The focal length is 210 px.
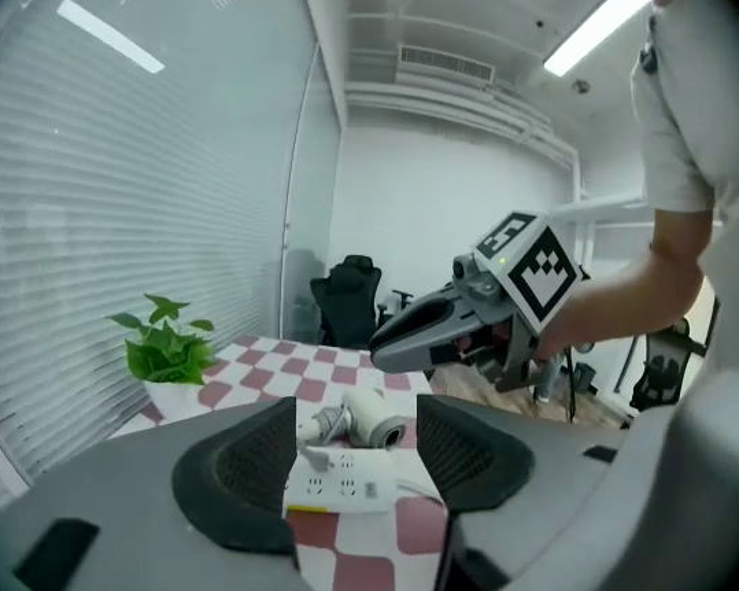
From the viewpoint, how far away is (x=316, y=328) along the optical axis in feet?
6.477

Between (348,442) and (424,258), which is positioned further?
(424,258)

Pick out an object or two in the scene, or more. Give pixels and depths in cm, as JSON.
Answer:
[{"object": "white hair dryer", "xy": [370, 417], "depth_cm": 30.5}, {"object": "strip", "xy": [342, 484], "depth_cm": 20.9}]

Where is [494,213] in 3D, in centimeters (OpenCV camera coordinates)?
(150.5, -98.3, 219.3)

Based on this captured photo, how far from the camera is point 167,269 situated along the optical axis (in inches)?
13.88

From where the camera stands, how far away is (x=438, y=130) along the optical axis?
201.4cm

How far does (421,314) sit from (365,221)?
208.9 centimetres

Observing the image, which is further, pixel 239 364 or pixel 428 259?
pixel 428 259

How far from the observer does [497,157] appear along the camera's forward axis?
207.9cm

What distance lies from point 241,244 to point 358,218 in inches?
65.13

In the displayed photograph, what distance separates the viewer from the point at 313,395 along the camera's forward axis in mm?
423

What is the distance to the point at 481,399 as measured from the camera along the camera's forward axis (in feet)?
5.361

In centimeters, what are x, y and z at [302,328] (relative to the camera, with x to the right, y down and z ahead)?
(-51.1, 25.3, 150.6)

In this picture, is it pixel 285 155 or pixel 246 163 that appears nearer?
pixel 246 163

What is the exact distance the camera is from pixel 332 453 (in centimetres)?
25.7

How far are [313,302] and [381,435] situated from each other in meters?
1.570

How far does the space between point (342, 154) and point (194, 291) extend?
2.184 m

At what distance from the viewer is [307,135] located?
1.006 m
